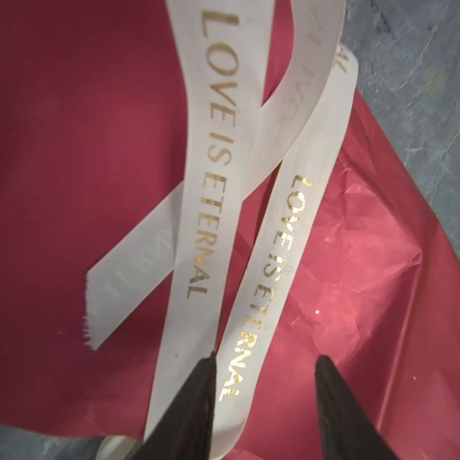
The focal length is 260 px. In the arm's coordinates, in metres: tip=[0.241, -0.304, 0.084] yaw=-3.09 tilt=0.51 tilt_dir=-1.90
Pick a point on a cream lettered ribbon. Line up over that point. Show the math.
Cream lettered ribbon: at (137, 264)
Spot straight below the gripper: (243, 336)
Gap right in the image ~ -0.049 m
Gap up in the image ~ 0.035 m
Image right, in the arm's axes = (cos(yaw), sin(yaw)) = (cos(-3.09), sin(-3.09)) = (-0.999, -0.052)
Image up, in the arm's axes = (-sin(yaw), cos(yaw)) = (0.052, -0.999)
Move = gap right * image right + gap up * image up = -0.049 * (-0.999, -0.052) + 0.035 * (0.052, -0.999) = (0.051, -0.032) m
Target = tip + move = (0.241, -0.304) + (0.051, -0.032) = (0.292, -0.336) m
Distance to move = sqrt(0.051**2 + (-0.032)**2) = 0.060 m
Lined up to begin with (within 0.02 m)? 0.060 >= 0.02, so no
